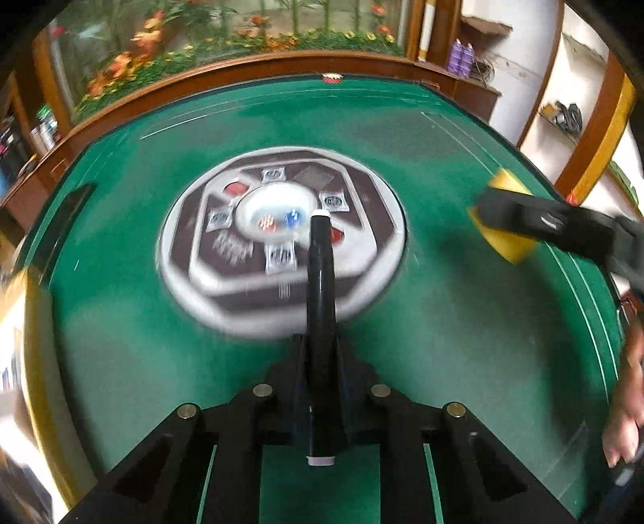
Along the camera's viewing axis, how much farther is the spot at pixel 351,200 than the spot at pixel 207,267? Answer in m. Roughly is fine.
0.03 m.
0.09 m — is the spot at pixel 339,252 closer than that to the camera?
No.
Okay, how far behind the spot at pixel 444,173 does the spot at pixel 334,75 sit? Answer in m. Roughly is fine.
0.16 m.
